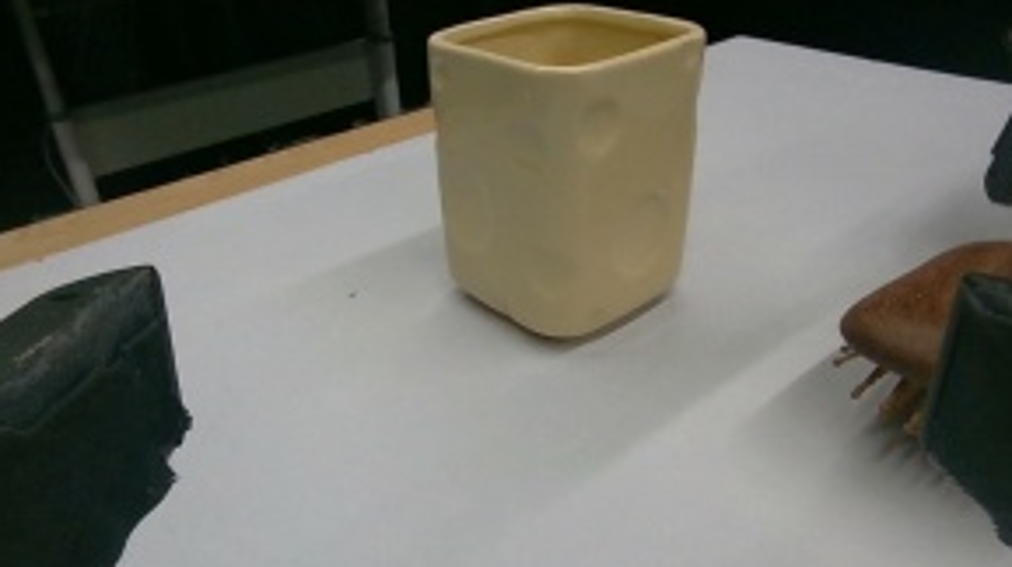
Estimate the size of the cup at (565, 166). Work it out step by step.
Physical size ≈ 13.9 cm
Edge pixels: (565, 5), (565, 337)
Apparent size = 337 − 5 = 332 px
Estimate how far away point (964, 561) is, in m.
0.210
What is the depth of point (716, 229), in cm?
38.2
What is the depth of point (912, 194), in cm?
40.4
